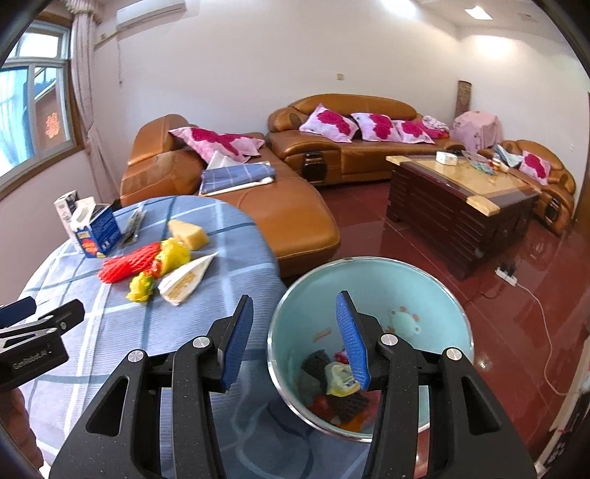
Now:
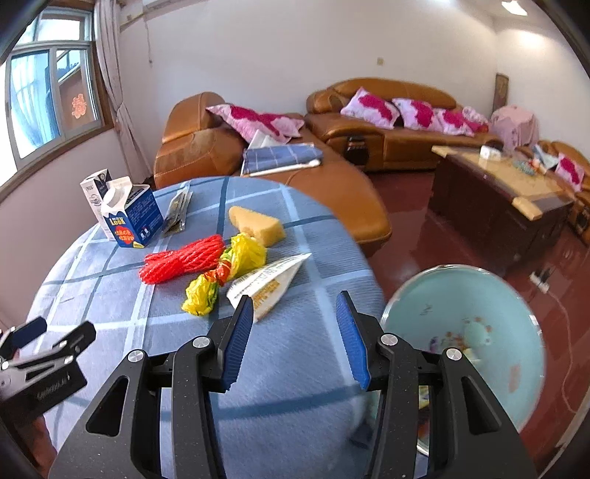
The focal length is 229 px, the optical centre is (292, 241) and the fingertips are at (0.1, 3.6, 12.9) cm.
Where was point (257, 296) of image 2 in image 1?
[179, 285]
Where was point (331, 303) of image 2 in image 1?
[232, 288]
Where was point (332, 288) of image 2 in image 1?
[235, 277]
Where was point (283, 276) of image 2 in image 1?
[198, 270]
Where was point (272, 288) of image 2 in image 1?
[190, 279]
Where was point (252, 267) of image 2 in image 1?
[179, 264]
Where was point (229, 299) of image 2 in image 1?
[159, 289]
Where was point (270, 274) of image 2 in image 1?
[187, 268]
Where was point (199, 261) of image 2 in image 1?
[142, 262]
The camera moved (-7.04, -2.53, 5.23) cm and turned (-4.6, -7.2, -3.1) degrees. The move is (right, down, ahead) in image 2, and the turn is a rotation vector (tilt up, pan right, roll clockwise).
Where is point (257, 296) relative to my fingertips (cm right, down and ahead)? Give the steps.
Match in image 1: (179, 285)
Lens distortion: too large to triangulate
Estimated depth ≈ 19.9 cm
Right of the camera = (x − centre x) × depth / focal length = (257 − 292) × 19.9 / 229 = -3.0 cm
Down from the camera = (y − centre y) × depth / focal length = (296 − 241) × 19.9 / 229 = 4.8 cm
Offset = (right, down, depth) − fingertips = (-3.0, 4.8, 19.9) − (0.1, 3.6, 12.9) = (-3.1, 1.2, 7.0) cm
Would closing now pinch that exact spot? no
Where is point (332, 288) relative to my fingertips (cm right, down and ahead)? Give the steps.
Match in image 1: (235, 277)
Lens distortion: small
With the camera's turn undone = (235, 277) rotated by (4.6, 7.2, 3.1) degrees = (264, 255)
Disparity in x = 264 − 332 = -68 px
Pixels from centre = 264 − 292 = -28 px
Depth = (focal length × move right − pixels from centre × move ahead) / disparity = (229 × (-7.04) − (-28) × 5.23) / (-68) = (-1612.16 − (-146.44)) / (-68) = -1465.72 / (-68) = 21.6 cm
Right of the camera ≈ 3.9 cm
Down from the camera ≈ 4.5 cm
Offset = (right, down, depth) − fingertips = (3.9, 4.5, 21.6) − (0.1, 3.6, 12.9) = (3.8, 0.9, 8.7) cm
Would closing now pinch that exact spot? no
